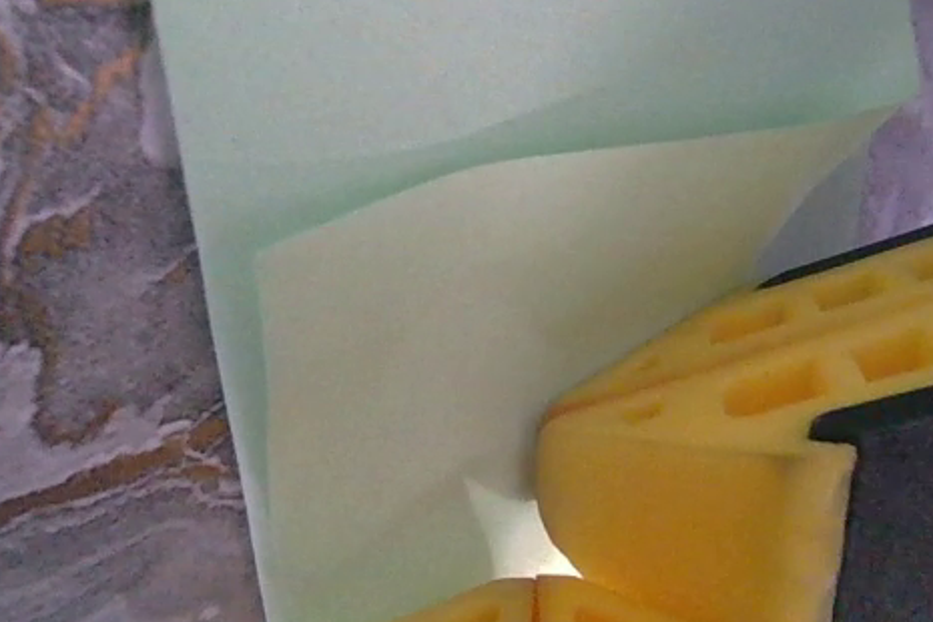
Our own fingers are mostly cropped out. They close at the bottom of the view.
The sideways correction needed to align the end effector with the paper @ (388, 17) is 1.3 cm left.
